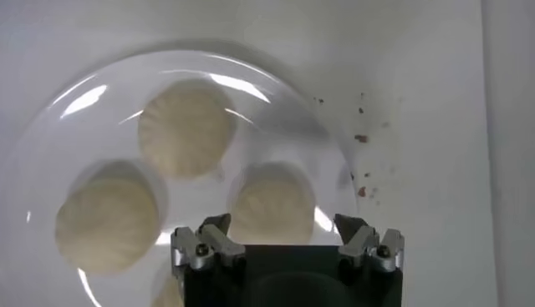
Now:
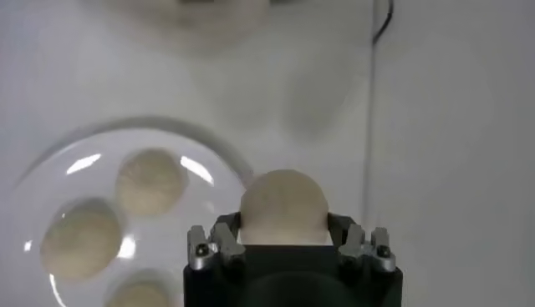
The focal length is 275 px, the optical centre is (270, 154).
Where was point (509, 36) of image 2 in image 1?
out of view
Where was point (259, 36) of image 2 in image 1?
out of view
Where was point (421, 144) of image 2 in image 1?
out of view
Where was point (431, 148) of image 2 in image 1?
out of view
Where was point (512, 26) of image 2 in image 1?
out of view
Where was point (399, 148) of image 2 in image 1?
out of view
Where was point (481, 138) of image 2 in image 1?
out of view
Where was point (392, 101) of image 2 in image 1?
out of view
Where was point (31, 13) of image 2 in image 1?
out of view
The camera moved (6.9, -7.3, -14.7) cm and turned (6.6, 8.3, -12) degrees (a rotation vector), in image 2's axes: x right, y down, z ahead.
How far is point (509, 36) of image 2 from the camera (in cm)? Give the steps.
In image 1: out of view, so can't triangulate
Estimated depth ≈ 63.1 cm
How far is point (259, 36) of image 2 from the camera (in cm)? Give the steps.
In image 1: out of view, so can't triangulate
Estimated depth ≈ 46.9 cm
